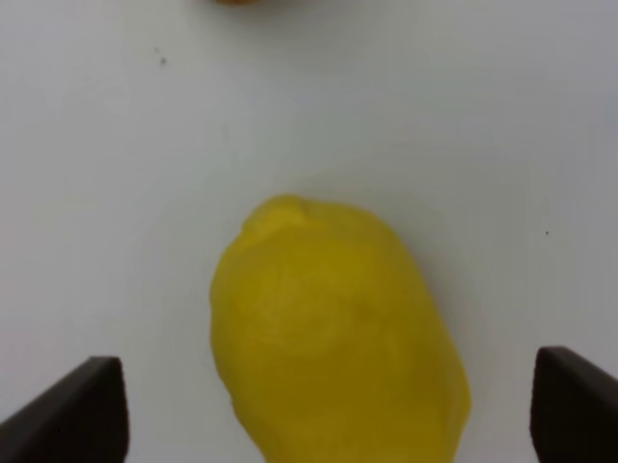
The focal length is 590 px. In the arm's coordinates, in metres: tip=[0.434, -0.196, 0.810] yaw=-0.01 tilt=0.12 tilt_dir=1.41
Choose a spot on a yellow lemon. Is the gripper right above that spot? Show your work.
Yellow lemon: at (340, 367)
Going straight down, the gripper lands at: (318, 340)
Error right in the image ≈ 0.006 m
Error up in the image ≈ -0.007 m
Image right, in the arm's axes = (cos(yaw), sin(yaw)) = (cos(-0.01), sin(-0.01)) = (1.000, -0.010)
Image up, in the arm's axes = (-sin(yaw), cos(yaw)) = (0.010, 1.000)
Move = error right * image right + error up * image up = 0.006 * (1.000, -0.010) + (-0.007) * (0.010, 1.000) = (0.006, -0.007) m
Target = tip + move = (0.434, -0.196) + (0.006, -0.007) = (0.440, -0.203) m
Length of the move = sqrt(0.006^2 + (-0.007)^2) = 0.009 m
Lined up (within 0.02 m)? 0.009 < 0.02, so yes
